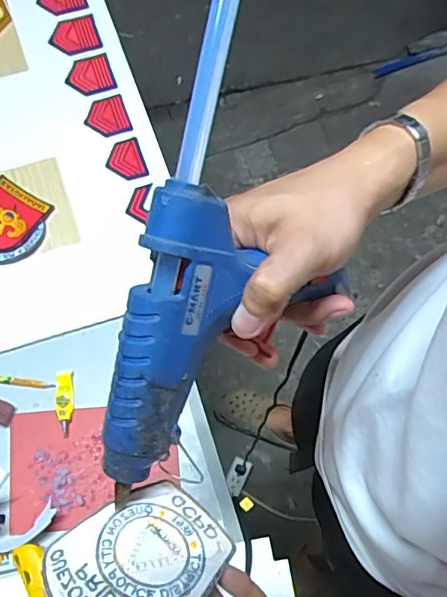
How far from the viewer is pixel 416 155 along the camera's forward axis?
1.035 ft

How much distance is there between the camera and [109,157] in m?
0.765

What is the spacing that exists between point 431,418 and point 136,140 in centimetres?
59.1

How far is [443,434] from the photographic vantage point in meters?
0.326

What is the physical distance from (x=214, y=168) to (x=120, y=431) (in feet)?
4.840

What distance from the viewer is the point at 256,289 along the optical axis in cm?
26.4

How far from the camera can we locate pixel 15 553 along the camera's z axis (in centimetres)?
53.5

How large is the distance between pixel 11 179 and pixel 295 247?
57.2 cm

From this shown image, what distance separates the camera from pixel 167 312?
0.250 m

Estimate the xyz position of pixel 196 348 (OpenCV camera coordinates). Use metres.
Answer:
(-0.014, 0.026, 0.267)

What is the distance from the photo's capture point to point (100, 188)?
0.748 meters

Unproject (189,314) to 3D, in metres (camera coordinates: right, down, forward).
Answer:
(-0.017, 0.009, 0.258)

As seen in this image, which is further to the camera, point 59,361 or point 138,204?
point 138,204

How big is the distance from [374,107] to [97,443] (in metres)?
1.507

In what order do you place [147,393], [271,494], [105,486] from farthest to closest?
[271,494] → [105,486] → [147,393]

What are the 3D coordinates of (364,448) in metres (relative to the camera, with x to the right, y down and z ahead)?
(0.113, 0.122, 0.426)

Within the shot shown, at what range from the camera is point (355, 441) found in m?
0.436

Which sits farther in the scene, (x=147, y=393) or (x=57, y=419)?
(x=57, y=419)

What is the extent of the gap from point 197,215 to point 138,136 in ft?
1.893

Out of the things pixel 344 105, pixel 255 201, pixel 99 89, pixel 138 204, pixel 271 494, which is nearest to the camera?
pixel 255 201

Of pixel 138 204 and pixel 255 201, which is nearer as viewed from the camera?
pixel 255 201

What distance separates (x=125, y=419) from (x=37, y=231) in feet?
1.687

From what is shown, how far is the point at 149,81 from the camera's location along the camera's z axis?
1783mm
